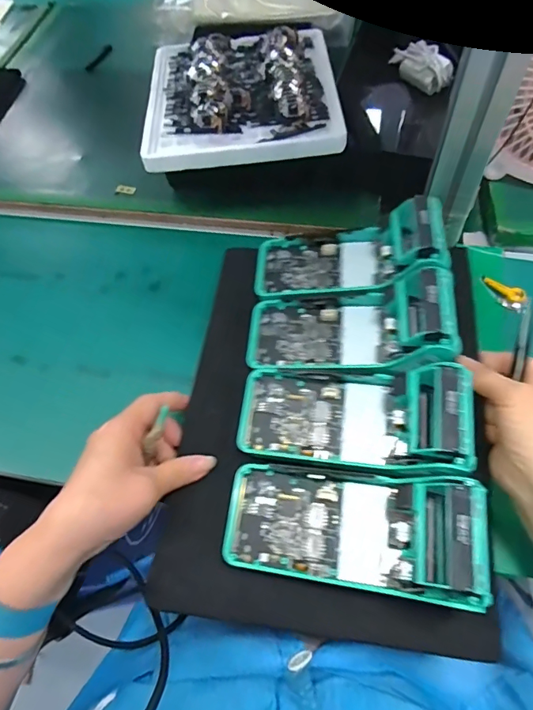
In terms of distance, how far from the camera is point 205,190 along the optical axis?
1.796 ft

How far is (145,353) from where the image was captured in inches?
17.62

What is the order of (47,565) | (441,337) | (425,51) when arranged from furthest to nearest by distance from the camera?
1. (425,51)
2. (441,337)
3. (47,565)

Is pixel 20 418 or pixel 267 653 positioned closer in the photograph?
pixel 267 653

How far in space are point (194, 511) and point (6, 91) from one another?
691 mm

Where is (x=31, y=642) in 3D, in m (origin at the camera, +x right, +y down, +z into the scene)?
(-0.161, 0.196, 0.305)

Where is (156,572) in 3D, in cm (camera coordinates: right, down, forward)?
(-8.2, 16.2, 33.3)

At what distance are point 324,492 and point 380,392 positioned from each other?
9.2 centimetres

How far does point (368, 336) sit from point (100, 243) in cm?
32.3

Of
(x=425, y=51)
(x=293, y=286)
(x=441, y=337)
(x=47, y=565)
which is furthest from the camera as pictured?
(x=425, y=51)

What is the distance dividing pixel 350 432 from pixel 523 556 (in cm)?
16.3

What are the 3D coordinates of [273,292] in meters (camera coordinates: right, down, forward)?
(0.007, -0.060, 0.432)

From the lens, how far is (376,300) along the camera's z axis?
396 mm

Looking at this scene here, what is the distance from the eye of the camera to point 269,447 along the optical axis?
0.363 meters

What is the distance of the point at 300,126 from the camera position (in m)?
0.456

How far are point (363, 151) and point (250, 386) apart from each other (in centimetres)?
33.1

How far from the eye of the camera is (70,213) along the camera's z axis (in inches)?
21.23

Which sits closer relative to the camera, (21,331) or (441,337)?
(441,337)

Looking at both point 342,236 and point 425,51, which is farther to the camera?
point 425,51

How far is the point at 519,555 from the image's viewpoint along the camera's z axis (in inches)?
13.66

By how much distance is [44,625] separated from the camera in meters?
0.311

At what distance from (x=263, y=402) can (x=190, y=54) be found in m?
0.436

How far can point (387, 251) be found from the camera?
417 mm
